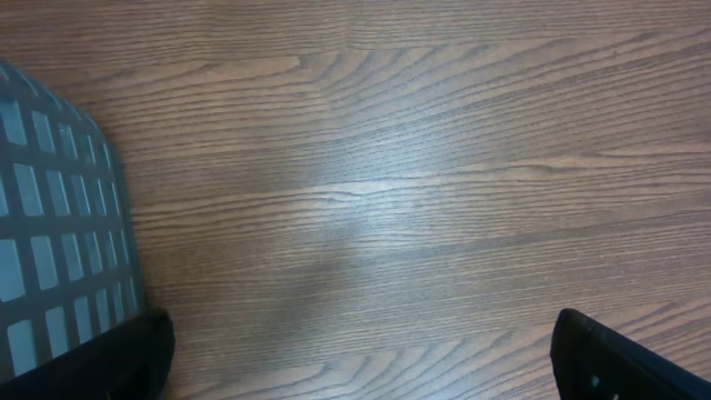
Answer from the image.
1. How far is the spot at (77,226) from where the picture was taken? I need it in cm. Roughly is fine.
21 centimeters.
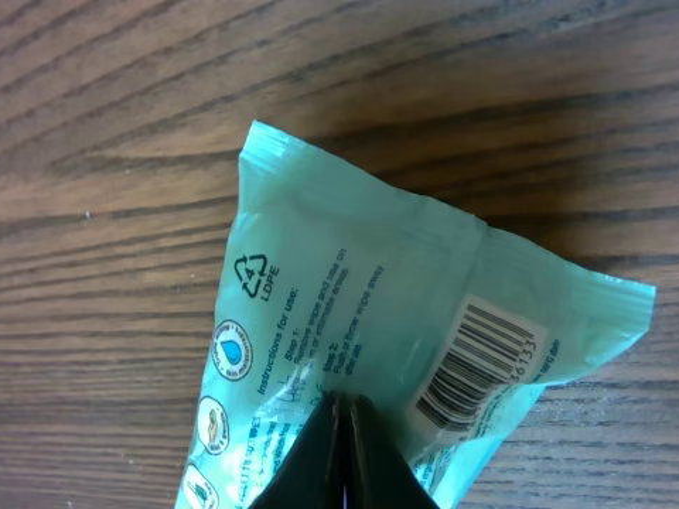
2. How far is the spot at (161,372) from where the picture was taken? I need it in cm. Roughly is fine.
14 centimeters.
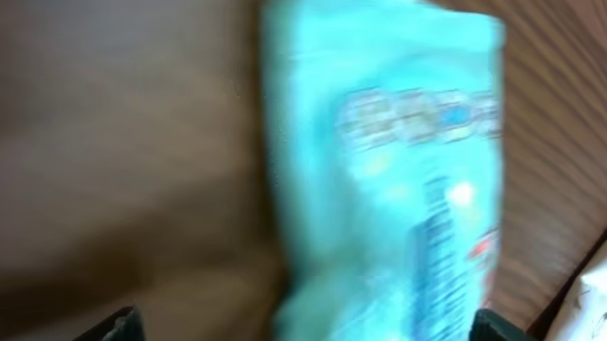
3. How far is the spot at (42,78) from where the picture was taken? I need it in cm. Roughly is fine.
9 centimeters.
